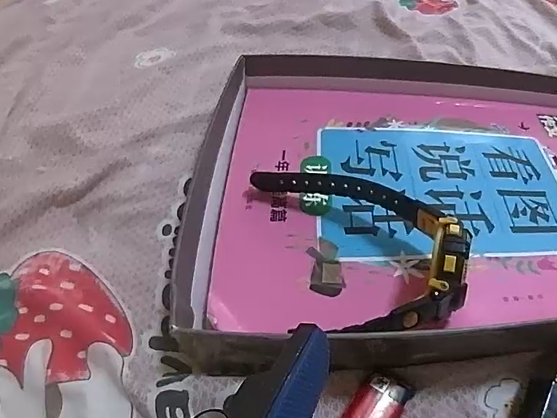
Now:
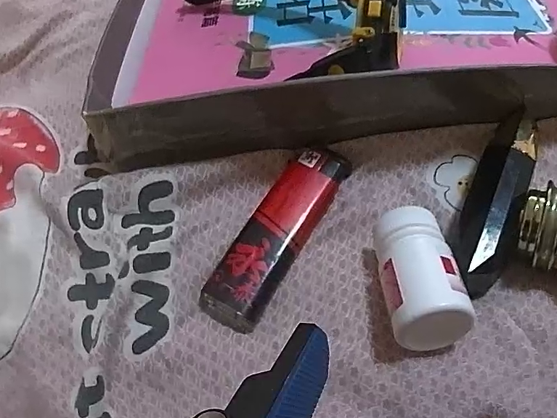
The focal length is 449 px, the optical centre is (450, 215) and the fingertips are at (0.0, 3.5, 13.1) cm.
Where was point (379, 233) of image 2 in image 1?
out of view
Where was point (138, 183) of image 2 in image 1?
[223, 392]
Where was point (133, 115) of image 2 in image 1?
[223, 339]
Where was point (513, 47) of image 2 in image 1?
out of view
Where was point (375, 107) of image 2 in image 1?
[440, 348]
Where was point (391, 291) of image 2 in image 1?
out of view
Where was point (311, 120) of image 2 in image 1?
[385, 355]
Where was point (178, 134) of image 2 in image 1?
[262, 355]
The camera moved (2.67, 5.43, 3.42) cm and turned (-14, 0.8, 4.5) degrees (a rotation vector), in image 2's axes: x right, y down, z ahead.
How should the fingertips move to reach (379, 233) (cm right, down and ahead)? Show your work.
Match in image 1: out of view, so can't triangulate
Depth by eye ≈ 16.1 cm
Right of the camera = (x − centre x) × depth / focal length = (379 − 450) × 16.1 / 449 = -2.5 cm
Down from the camera = (y − centre y) × depth / focal length = (233 − 215) × 16.1 / 449 = 0.6 cm
Offset = (right, down, depth) − fingertips = (-2.5, 0.6, 16.1) − (0.0, 3.5, 13.1) = (-2.5, -2.9, 3.0) cm
Between the fingers? no
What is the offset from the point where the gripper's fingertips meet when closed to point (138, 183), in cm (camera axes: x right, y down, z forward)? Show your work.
Match in image 1: (223, 392)
Lens distortion: too large to triangulate
Depth by eye ≈ 14.6 cm
Right of the camera ≈ -12.3 cm
Down from the camera ≈ -1.2 cm
Offset = (right, down, depth) − fingertips = (-12.3, -1.2, 14.6) − (0.0, 3.5, 13.1) = (-12.3, -4.7, 1.5) cm
Between the fingers? no
